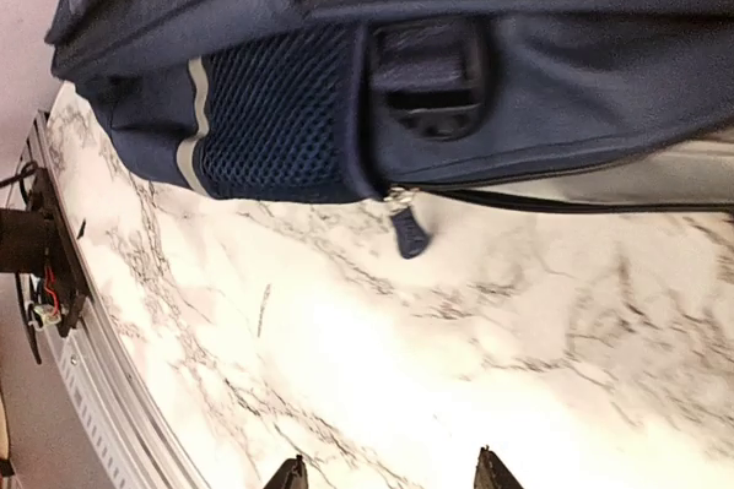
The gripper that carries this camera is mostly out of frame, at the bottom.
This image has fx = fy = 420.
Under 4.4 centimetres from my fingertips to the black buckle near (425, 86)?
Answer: No
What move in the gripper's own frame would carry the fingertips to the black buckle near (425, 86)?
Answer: Right: 1.0 centimetres; up: 8.3 centimetres; forward: 5.0 centimetres
